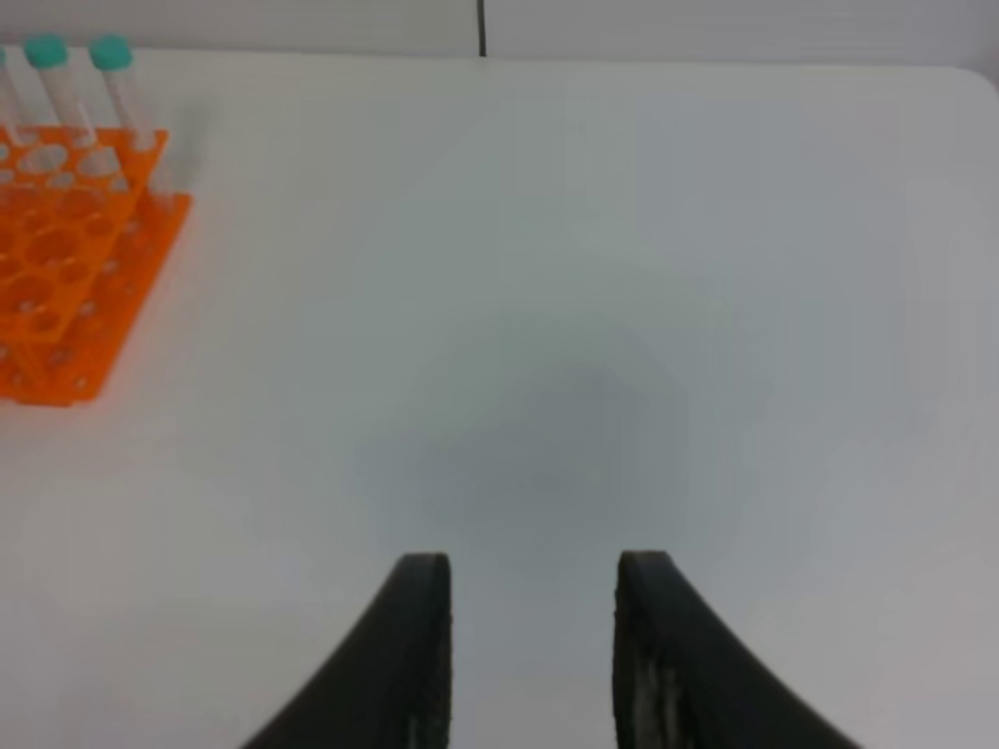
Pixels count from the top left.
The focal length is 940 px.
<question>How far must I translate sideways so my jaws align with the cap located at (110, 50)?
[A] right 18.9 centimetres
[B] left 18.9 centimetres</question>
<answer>[B] left 18.9 centimetres</answer>
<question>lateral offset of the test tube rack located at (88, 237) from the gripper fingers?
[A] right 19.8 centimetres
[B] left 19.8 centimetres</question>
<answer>[B] left 19.8 centimetres</answer>
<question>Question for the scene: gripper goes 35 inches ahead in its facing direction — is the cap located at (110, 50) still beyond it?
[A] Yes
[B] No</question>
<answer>[B] No</answer>
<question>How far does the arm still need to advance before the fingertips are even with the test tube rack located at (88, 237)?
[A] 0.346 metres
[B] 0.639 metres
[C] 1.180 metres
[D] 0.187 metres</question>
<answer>[A] 0.346 metres</answer>
